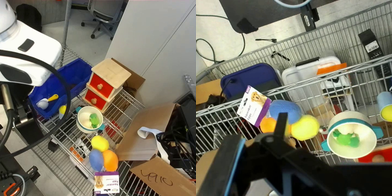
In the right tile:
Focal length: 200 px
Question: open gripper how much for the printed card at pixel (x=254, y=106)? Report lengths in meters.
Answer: 0.078 m.

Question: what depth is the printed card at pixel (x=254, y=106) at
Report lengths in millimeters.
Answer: 538 mm.

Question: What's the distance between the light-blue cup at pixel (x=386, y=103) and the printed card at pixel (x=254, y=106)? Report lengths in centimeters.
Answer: 33.1 cm.

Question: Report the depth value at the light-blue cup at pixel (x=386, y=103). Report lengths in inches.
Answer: 17.4 in.

